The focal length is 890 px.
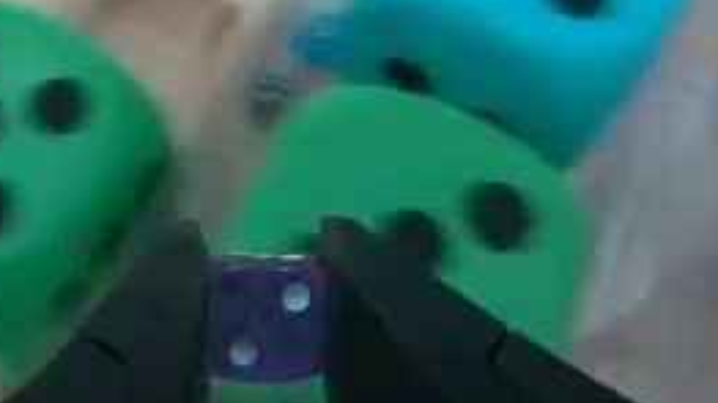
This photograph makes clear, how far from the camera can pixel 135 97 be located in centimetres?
22.2

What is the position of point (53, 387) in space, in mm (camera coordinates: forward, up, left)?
(64, -14, 22)

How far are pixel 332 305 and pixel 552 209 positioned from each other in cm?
13.0

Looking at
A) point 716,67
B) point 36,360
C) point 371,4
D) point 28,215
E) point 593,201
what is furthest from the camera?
point 716,67

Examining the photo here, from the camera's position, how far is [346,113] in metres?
0.22

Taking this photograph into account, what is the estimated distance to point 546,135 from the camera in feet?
0.85

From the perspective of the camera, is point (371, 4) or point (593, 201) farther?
point (593, 201)

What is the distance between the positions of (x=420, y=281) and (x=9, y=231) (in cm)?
13.4

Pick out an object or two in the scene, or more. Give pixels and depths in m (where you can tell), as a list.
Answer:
- green die (415, 242)
- tiny purple die (267, 316): 0.099 m

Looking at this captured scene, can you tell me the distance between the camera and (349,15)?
0.861ft

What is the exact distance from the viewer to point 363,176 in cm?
21.1

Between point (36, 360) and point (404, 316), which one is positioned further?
point (36, 360)

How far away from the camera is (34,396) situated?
63mm

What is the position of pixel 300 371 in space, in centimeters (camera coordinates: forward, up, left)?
(10.1, -1.9, 0.7)

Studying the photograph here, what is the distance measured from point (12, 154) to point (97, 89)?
2.7 centimetres

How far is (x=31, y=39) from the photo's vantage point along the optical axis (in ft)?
0.71

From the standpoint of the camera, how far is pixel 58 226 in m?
0.20

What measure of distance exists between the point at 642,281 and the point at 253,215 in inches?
6.09
